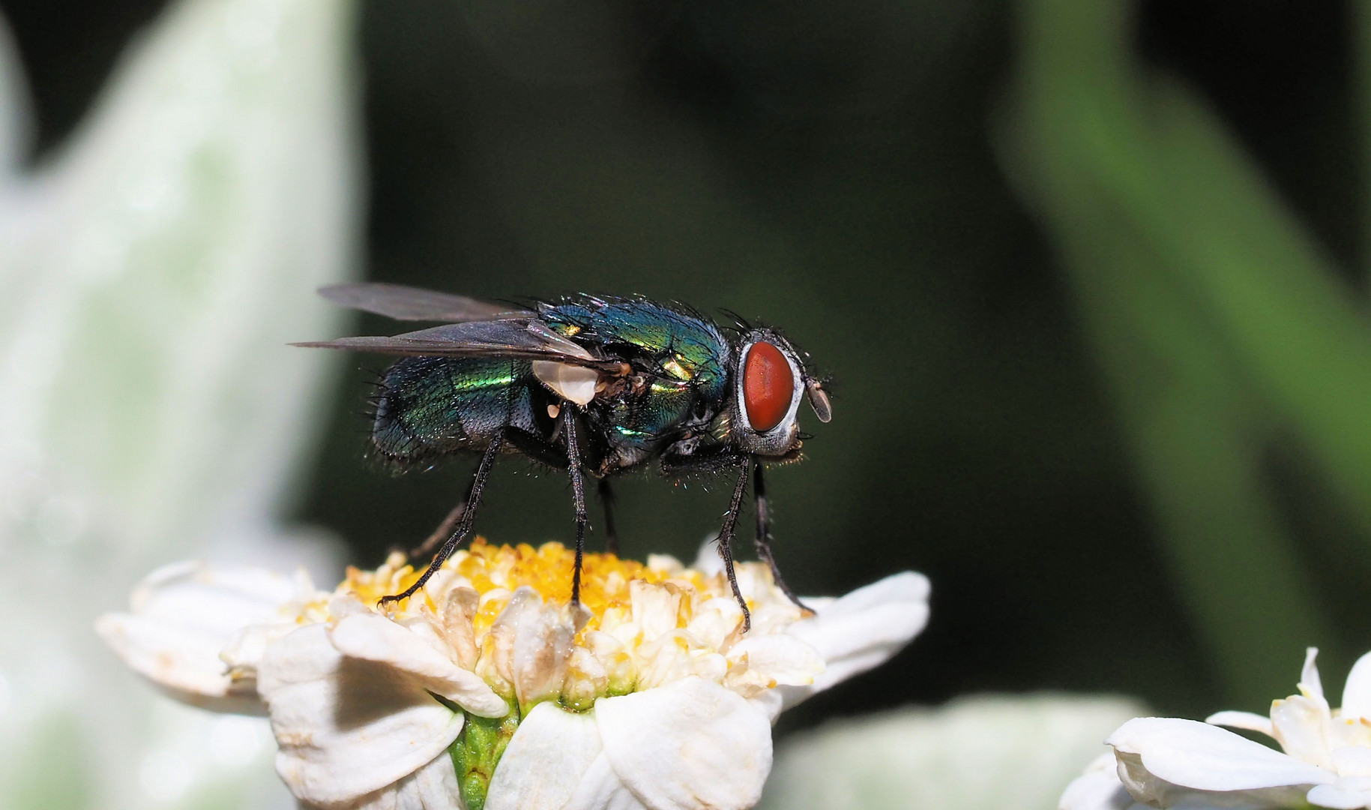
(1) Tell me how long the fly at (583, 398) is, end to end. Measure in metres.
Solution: 0.012
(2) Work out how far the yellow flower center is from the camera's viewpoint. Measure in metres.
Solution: 0.041
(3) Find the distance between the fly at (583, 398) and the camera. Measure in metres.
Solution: 0.047
